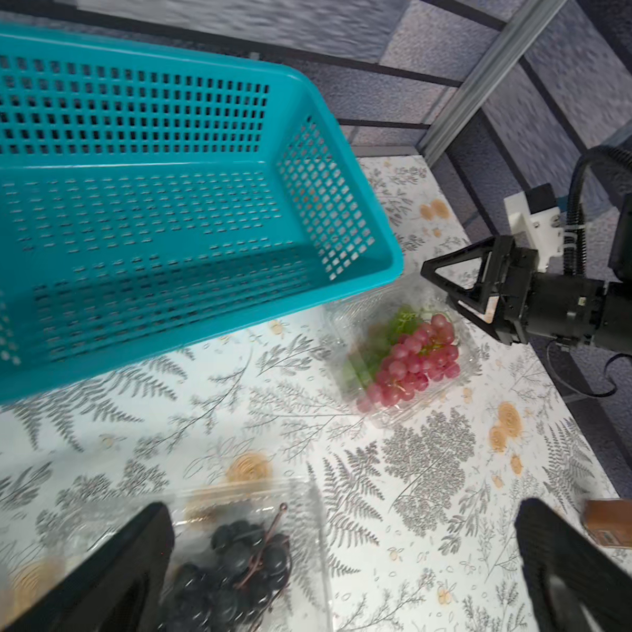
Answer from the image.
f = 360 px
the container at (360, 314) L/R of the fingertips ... Right.
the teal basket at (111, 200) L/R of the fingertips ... Left.
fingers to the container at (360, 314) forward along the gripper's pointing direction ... 33.6 centimeters.
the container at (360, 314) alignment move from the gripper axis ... Right by 2.7 centimeters / down by 11.4 centimeters.
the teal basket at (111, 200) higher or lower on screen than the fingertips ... Higher.
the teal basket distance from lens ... 35.3 centimeters.
